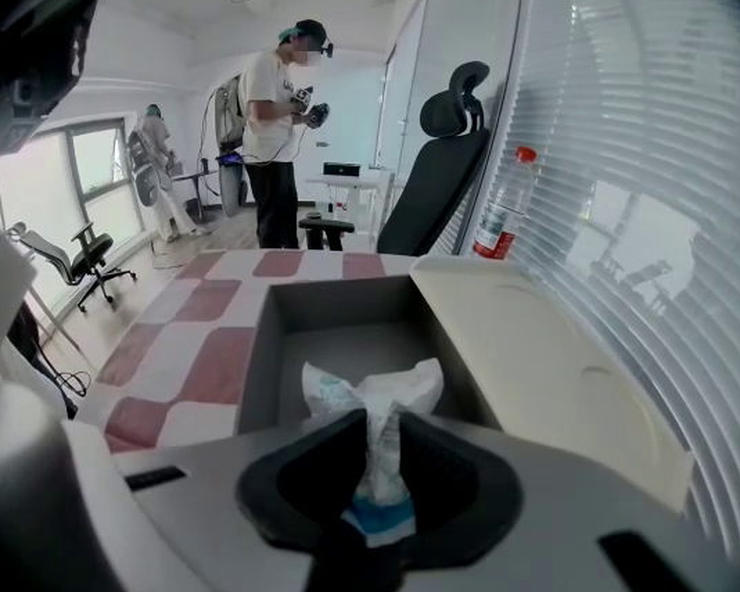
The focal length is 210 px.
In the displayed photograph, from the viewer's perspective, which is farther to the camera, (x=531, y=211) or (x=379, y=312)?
(x=531, y=211)

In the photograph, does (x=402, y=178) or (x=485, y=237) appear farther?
(x=402, y=178)

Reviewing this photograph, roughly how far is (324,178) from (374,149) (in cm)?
239.4

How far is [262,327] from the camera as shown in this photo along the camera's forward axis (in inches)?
5.50

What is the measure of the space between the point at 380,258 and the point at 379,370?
231 millimetres

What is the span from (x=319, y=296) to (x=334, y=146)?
3.626m

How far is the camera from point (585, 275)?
25.1 cm

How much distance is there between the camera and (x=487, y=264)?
0.616 ft

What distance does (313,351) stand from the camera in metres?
0.187

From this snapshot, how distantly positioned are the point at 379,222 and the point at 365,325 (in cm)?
95.8

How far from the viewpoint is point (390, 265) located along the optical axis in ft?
1.143

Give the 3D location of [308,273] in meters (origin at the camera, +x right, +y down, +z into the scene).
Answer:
(-0.089, -0.032, 0.302)

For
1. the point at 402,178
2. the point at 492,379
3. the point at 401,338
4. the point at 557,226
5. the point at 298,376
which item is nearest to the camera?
the point at 492,379

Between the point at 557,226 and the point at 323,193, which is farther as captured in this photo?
the point at 323,193

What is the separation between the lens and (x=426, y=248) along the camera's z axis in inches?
18.32

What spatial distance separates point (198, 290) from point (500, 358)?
13.58 inches

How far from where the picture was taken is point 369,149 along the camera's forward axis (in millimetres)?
2982

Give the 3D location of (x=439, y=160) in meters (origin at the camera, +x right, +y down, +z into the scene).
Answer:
(0.175, -0.360, 0.484)

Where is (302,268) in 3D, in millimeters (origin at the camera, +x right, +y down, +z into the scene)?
(-102, -42, 314)

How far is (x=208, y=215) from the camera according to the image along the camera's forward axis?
9.766 ft

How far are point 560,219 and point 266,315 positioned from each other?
49.0 centimetres

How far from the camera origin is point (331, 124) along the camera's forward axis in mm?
2713

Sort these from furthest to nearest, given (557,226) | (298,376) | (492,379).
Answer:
(557,226) > (298,376) > (492,379)
